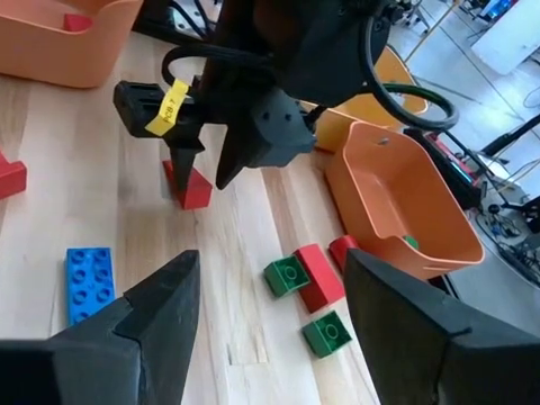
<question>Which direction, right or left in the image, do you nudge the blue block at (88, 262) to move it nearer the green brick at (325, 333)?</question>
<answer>Right.</answer>
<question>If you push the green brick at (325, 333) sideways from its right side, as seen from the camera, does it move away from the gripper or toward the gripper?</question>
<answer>Toward the gripper.</answer>
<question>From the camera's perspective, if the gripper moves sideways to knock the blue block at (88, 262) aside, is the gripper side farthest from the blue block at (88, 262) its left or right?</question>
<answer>Right.</answer>
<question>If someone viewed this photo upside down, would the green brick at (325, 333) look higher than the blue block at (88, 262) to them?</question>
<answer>Yes.</answer>
